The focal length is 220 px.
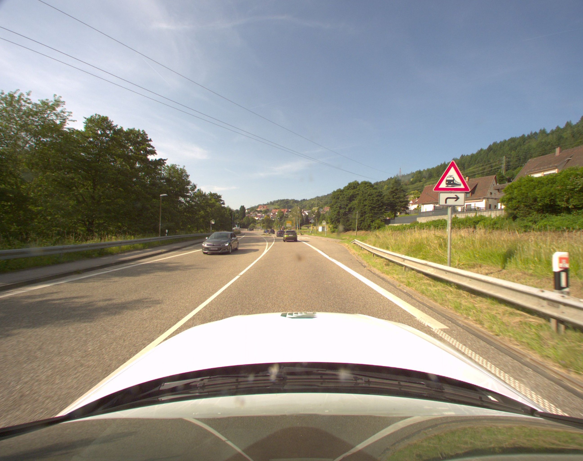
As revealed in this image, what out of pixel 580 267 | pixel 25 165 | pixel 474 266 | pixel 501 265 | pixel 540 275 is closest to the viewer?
pixel 580 267

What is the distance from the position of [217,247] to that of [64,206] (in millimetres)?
12067

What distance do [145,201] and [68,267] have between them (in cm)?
1771

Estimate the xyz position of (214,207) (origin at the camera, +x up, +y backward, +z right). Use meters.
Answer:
(5.12, -53.01, -19.60)

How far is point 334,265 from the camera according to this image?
30.1ft

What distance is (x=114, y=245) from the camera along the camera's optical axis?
12340mm

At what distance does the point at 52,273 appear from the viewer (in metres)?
7.17

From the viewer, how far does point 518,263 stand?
556cm

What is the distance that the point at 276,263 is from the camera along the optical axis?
9.98m

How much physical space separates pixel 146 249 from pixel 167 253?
78.2 inches

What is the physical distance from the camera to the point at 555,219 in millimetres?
23170

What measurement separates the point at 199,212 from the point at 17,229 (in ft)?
92.6

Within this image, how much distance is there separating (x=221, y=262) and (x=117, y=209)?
16448 millimetres

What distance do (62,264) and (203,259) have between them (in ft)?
17.4

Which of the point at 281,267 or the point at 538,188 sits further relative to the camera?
the point at 538,188

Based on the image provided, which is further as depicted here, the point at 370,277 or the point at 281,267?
the point at 281,267

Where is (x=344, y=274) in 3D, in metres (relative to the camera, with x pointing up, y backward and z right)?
(-1.50, -7.24, 1.62)

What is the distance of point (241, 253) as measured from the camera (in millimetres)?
14422

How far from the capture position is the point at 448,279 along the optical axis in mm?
4560

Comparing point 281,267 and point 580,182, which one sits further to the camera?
point 580,182

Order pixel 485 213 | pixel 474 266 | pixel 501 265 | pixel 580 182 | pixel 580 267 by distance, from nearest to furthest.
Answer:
1. pixel 580 267
2. pixel 501 265
3. pixel 474 266
4. pixel 580 182
5. pixel 485 213

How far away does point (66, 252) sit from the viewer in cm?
921

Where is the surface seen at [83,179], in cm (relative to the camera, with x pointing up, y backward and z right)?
(483, -2156, -2100)
